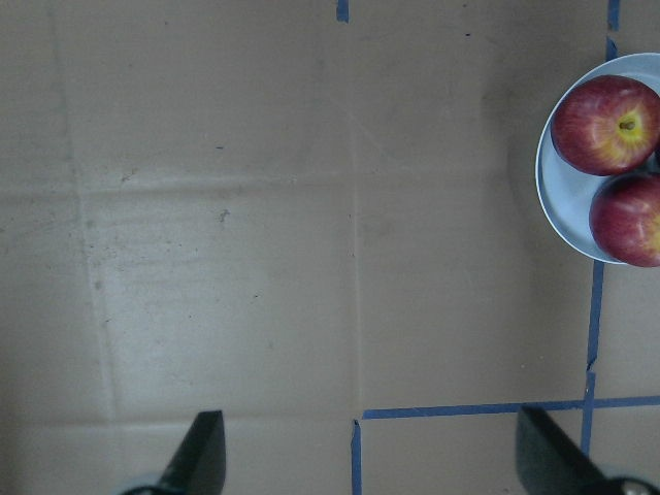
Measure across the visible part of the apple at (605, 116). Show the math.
Physical size ≈ 7.7 cm
Endpoints: (605, 75), (605, 174)
Size in the image = 174 - 75 = 99 px
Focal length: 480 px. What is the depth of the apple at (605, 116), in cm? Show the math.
Distance = focal length · physical size / size in the image = 480 · 7.7 / 99 = 37.3 cm
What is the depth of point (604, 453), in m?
0.496
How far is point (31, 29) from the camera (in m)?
0.409
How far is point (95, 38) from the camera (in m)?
0.411
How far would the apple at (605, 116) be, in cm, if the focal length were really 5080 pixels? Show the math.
Distance = focal length · physical size / size in the image = 5080 · 7.7 / 99 = 395.1 cm
